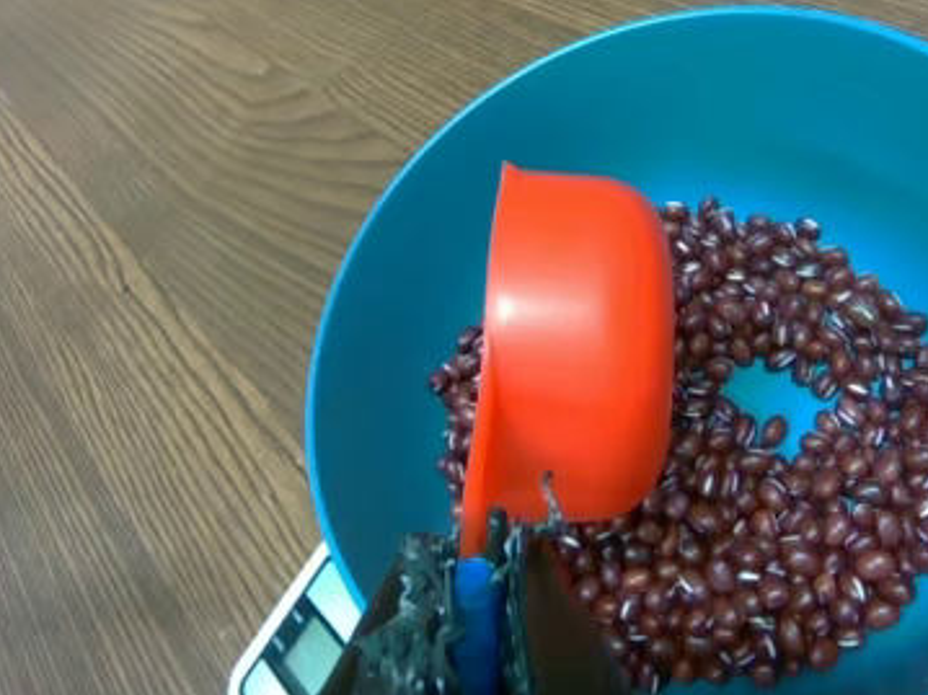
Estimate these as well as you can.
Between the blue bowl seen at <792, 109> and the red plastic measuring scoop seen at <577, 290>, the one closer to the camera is the red plastic measuring scoop.
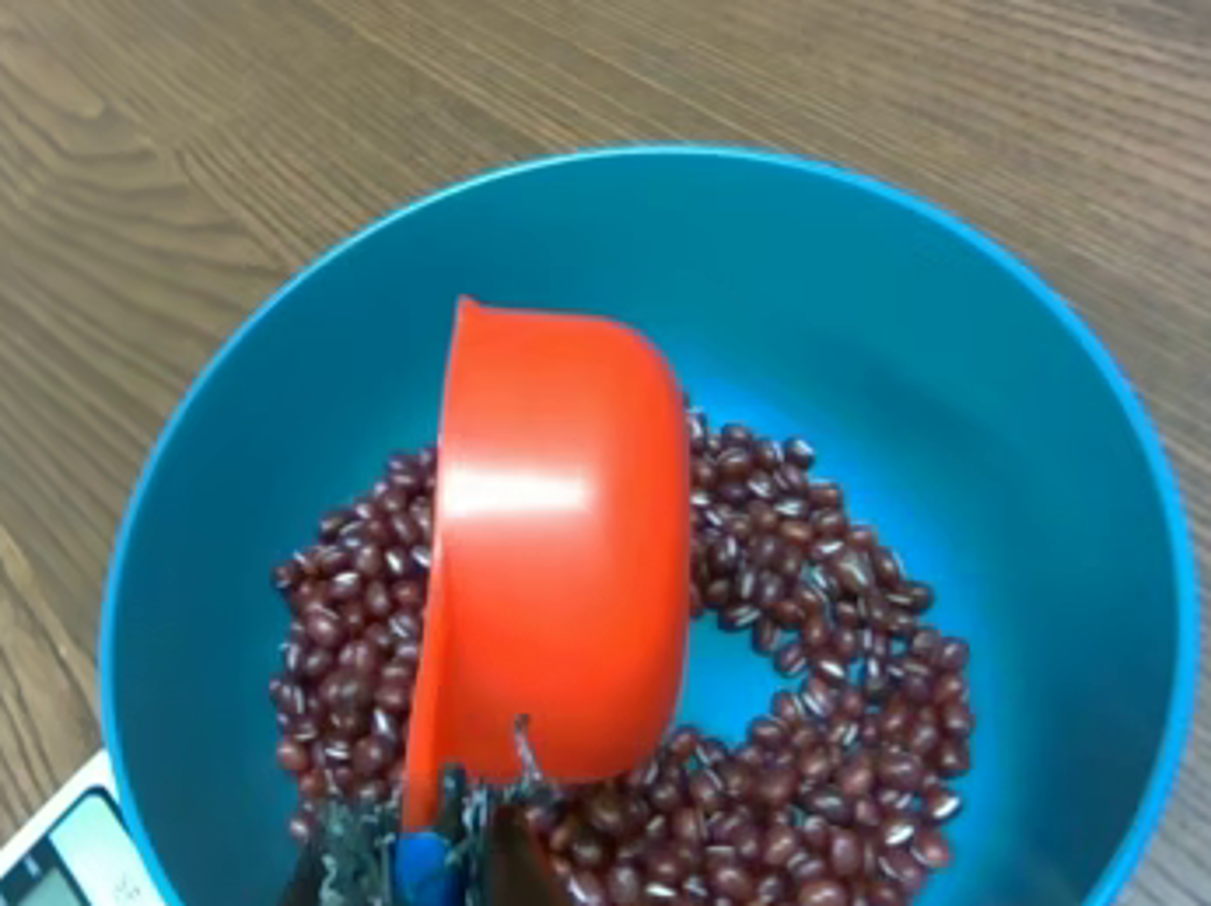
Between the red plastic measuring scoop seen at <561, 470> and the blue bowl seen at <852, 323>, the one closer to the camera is the red plastic measuring scoop.
